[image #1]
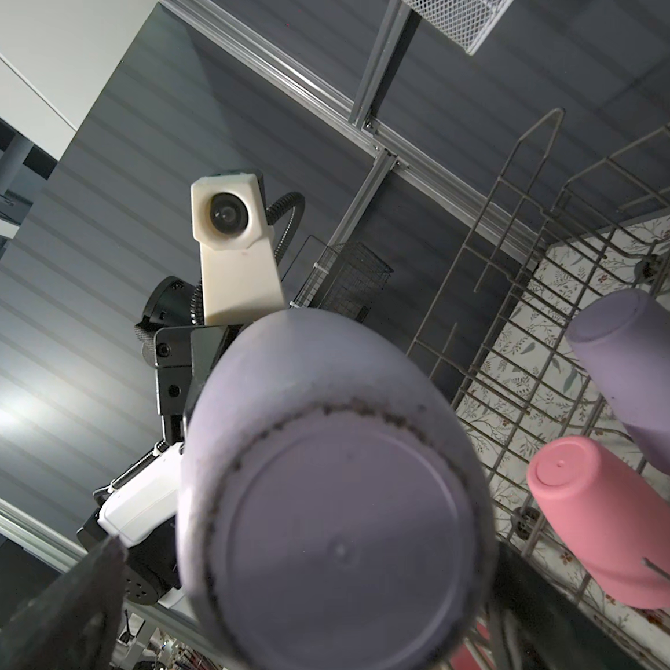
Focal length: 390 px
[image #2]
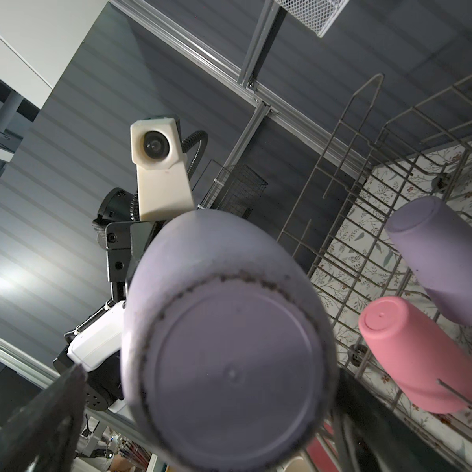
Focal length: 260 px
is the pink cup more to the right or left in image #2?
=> right
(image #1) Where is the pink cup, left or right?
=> right
